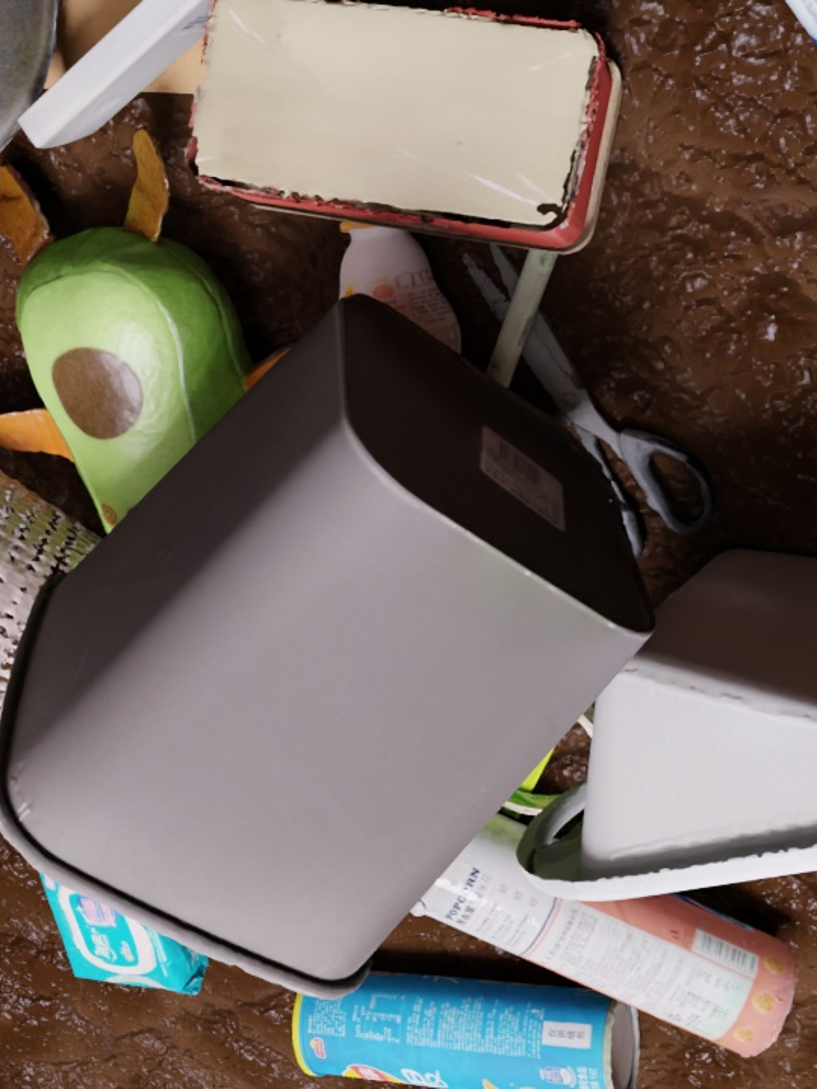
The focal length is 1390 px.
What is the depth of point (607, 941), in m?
0.74
